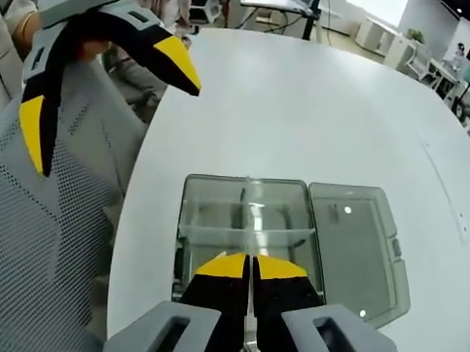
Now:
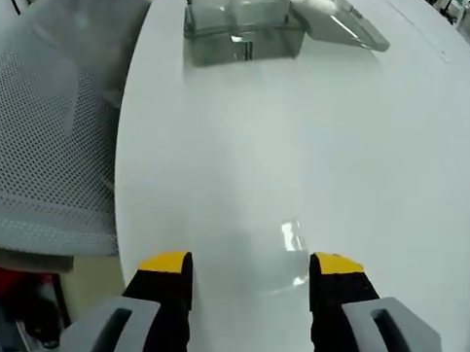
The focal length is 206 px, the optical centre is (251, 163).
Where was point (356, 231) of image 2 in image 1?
out of view
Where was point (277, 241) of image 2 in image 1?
out of view
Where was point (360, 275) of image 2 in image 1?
on the gripper
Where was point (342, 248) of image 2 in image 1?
out of view
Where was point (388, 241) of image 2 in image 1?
out of view
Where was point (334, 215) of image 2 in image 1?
out of view
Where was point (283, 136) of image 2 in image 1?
out of view
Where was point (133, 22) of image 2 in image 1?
[116, 176]
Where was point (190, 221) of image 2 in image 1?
out of view
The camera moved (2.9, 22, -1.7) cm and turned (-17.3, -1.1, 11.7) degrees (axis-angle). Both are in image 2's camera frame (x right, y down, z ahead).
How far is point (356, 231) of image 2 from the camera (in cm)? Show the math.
Same point in image 1: out of view, so can't triangulate
Depth ≈ 13.5 cm
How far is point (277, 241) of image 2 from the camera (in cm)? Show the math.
Same point in image 1: out of view, so can't triangulate
Depth ≈ 13.3 cm
